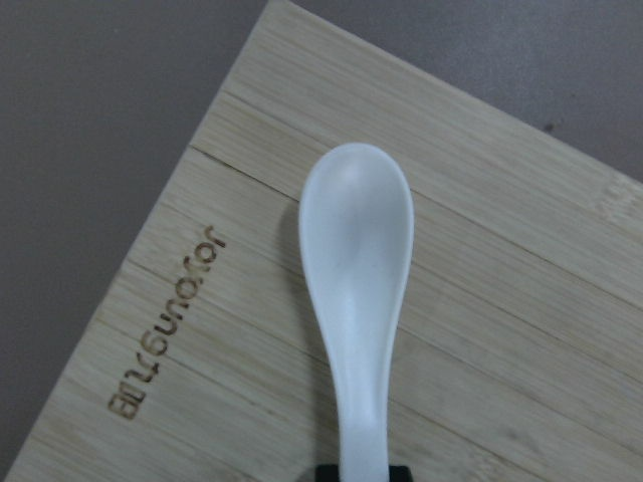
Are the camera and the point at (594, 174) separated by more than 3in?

yes

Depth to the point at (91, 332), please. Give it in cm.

about 15.9cm

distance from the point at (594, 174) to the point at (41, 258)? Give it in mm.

about 203mm

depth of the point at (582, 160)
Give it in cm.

about 16.5cm

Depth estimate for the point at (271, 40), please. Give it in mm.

about 166mm

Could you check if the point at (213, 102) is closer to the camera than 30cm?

yes

